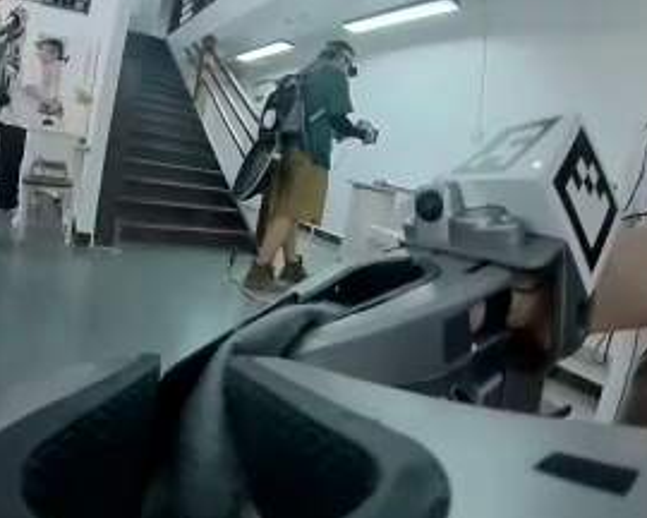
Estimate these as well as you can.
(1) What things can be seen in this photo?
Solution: In view are a gripper holding grey fabric, a white cube with black patterned markers, a staircase, people, a backpack, a stool and ceiling lights.
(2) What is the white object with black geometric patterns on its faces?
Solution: It is a cube-shaped block with printed markers, mounted on a gripper device.
(3) What distance is there between the point at 267,22 and the staircase at 159,152?
Solution: Close to 207cm.
(4) the depth at the point at 135,260?
Solution: 209cm, roughly.
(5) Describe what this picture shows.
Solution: A gripper holds a piece of grey fabric in a white-walled room, while a person in a green top and tan shorts stands near a dark staircase.
(6) depth of the staircase at 159,152
Solution: 311cm or so.
